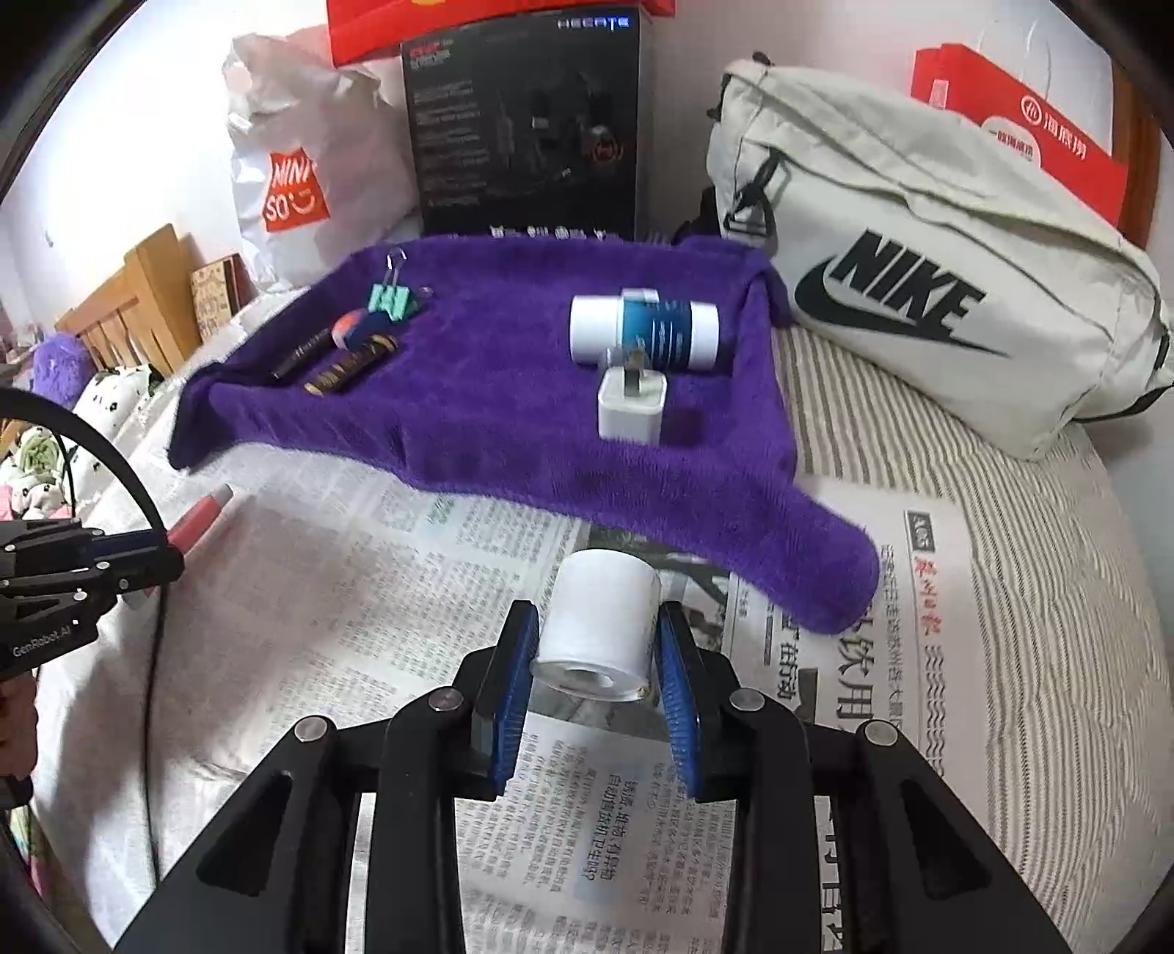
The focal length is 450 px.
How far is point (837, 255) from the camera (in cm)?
21.5
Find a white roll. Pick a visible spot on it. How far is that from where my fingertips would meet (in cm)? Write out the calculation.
Where the fingertips would meet: at (600, 623), depth: about 12.9 cm
White roll: at (601, 621), depth: about 10.4 cm
Ahead = object depth - fingertip depth = 10.4 - 12.9 = -2.5 cm
Right of the fingertips: about 0.0 cm
Down from the fingertips: about -0.8 cm
Straight-line distance = sqrt(ahead^2 + right^2 + down^2) = sqrt((-2.5)^2 + 0.0^2 + (-0.8)^2) = 2.6 cm
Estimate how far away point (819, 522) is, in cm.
13.4
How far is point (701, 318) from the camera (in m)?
0.209
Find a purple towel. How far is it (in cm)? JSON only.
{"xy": [695, 488], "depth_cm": 14.8}
